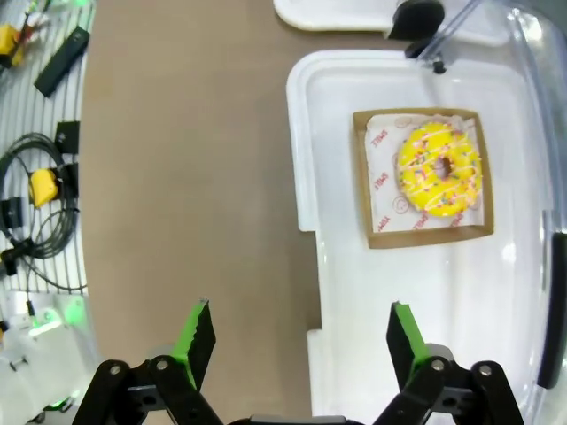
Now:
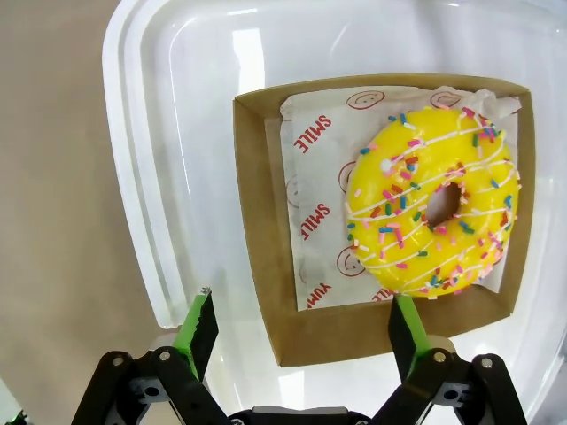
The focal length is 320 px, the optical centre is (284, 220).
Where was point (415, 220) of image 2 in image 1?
[430, 167]
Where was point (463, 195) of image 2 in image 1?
[451, 163]
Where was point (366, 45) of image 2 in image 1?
[401, 99]
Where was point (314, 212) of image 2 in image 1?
[381, 176]
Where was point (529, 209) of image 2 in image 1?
[488, 170]
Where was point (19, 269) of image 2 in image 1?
[175, 212]
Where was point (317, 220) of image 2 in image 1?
[382, 181]
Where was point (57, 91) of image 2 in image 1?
[239, 103]
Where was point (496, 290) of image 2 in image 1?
[482, 223]
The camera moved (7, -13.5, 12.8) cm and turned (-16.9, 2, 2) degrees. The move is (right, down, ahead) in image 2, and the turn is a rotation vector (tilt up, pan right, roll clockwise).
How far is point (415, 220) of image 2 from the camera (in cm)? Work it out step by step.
In image 1: (430, 167)
Lens distortion: too large to triangulate
Estimated depth ~ 13.0 cm
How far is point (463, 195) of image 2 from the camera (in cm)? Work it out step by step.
In image 1: (451, 163)
Lens distortion: too large to triangulate
Estimated depth ~ 13.6 cm
